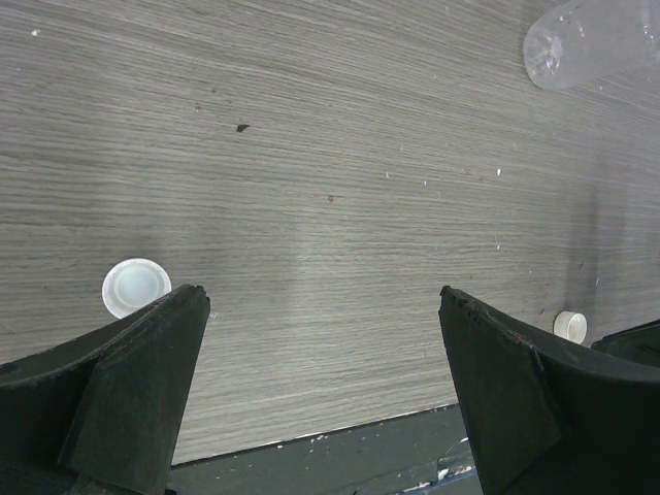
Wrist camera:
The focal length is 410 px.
- A graduated filter darkens the photo progressively toward its bottom edge. Which of the small round white plastic cap at column 138, row 281 or the bottle at column 585, row 40 gets darkened more?
- the small round white plastic cap
- With respect to the bottle at column 585, row 40, does a rightward slide of the gripper in the camera image move it away from it or toward it?
- toward it
- To separate the bottle at column 585, row 40 from the gripper, is it good advice to move the bottle at column 585, row 40 toward the camera image's left?
- no
- If depth keying removed only the more distant of the small round white plastic cap at column 138, row 281 and the bottle at column 585, row 40, would the bottle at column 585, row 40 stay in the picture?
- no
